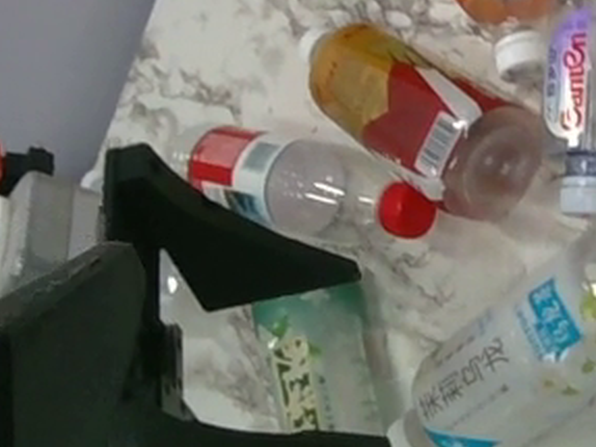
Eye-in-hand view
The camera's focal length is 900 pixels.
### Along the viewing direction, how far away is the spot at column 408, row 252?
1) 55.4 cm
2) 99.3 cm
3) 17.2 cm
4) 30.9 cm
1

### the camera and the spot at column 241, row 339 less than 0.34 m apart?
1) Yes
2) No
2

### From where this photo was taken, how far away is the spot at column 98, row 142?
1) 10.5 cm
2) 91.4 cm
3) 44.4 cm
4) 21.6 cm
2

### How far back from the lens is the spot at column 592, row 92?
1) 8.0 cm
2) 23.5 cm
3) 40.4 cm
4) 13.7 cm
3

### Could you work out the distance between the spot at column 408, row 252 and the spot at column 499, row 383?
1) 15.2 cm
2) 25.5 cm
1

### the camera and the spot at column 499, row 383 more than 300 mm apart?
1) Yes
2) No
1

